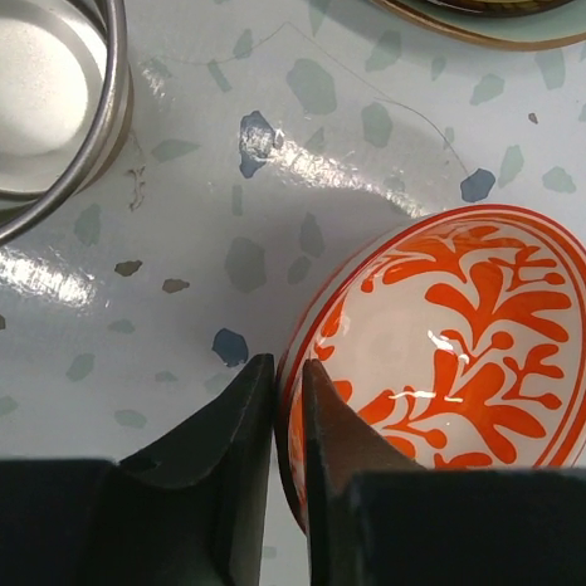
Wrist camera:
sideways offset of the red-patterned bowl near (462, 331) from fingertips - right 6.4 centimeters
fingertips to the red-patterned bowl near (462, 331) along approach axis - 3.0 centimeters
